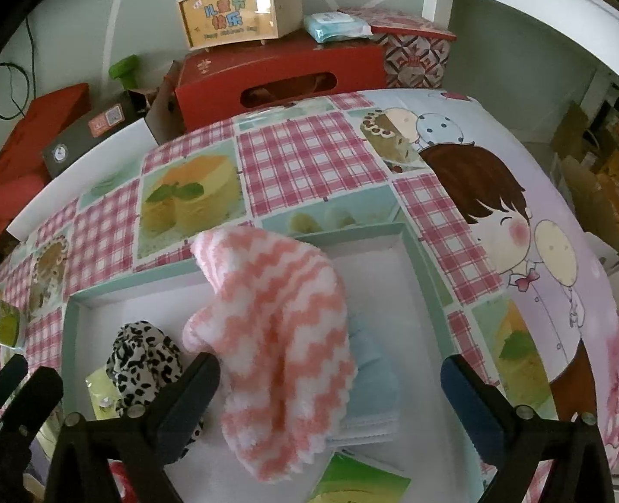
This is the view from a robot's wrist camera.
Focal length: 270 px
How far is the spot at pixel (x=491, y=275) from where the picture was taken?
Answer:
6.8in
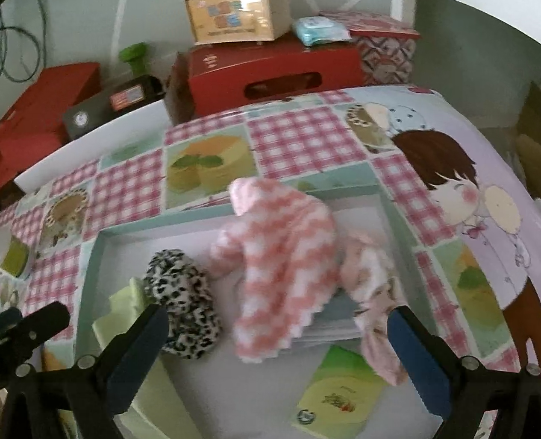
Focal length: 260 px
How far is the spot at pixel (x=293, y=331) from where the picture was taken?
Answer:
5.8in
